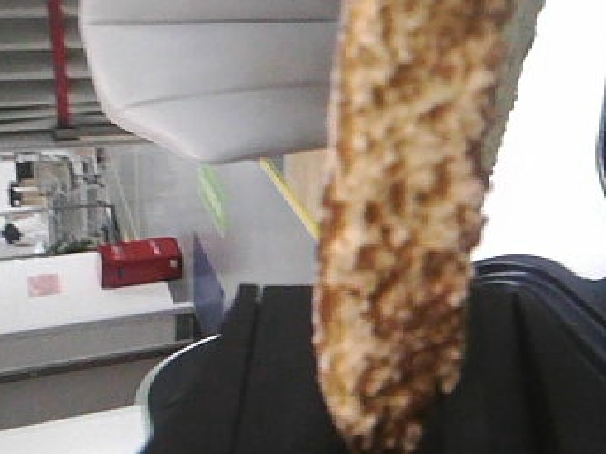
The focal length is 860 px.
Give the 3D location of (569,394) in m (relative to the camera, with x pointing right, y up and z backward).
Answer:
(0.027, -0.017, -0.087)

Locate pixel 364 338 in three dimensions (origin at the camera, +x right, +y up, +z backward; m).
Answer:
(0.006, -0.011, -0.088)

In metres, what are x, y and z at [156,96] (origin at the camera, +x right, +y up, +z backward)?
(-0.238, 0.214, -1.428)

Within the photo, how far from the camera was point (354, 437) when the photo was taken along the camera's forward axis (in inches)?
3.63

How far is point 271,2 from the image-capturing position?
1445mm

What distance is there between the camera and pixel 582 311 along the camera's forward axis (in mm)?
306

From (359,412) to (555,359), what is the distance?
22mm

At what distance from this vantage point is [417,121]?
0.078 m

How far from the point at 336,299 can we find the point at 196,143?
1.308m

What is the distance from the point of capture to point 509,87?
8.0cm

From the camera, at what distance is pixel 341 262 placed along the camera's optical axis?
0.085 meters

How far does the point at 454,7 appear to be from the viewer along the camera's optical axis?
2.89 inches

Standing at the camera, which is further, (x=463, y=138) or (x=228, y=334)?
(x=228, y=334)

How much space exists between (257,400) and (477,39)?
0.142 ft

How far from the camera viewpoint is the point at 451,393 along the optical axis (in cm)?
9.3

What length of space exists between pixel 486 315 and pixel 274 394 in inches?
1.13

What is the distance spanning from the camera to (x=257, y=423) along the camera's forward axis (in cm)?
8.9

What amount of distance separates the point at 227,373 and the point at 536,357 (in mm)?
33
